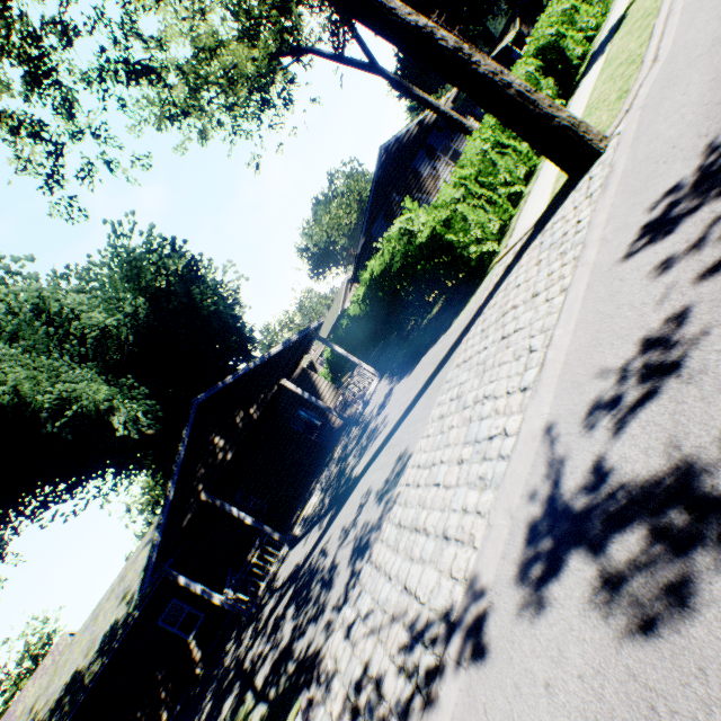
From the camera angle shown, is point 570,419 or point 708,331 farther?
point 570,419

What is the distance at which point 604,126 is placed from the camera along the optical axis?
7793mm

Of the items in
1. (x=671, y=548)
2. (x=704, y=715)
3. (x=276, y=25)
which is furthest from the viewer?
(x=276, y=25)

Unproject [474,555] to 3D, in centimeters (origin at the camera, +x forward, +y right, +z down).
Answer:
(393, 125, 213)

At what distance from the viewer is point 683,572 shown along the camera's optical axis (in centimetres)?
218

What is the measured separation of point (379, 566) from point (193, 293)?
2104 cm

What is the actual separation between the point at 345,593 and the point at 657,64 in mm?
12065

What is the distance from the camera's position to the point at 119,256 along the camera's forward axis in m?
19.3

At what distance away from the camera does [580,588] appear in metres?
2.69

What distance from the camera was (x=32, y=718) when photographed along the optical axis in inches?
607

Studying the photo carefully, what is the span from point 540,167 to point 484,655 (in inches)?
487

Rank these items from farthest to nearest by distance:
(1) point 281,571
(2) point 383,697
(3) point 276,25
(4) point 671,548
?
(3) point 276,25
(1) point 281,571
(2) point 383,697
(4) point 671,548

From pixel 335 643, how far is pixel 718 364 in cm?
623

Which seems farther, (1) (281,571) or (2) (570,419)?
(1) (281,571)

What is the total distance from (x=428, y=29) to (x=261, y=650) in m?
14.5

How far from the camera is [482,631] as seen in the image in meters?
3.27

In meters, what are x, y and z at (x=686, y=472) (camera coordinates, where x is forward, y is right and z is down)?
(2.48, 2.25, 0.77)

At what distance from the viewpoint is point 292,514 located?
1636cm

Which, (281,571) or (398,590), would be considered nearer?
(398,590)

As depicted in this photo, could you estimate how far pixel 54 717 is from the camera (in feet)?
44.8

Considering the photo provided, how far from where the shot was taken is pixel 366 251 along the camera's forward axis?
26.8m

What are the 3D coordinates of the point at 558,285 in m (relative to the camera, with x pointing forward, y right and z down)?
(5.73, 3.14, -1.19)

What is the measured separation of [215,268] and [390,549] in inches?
1274
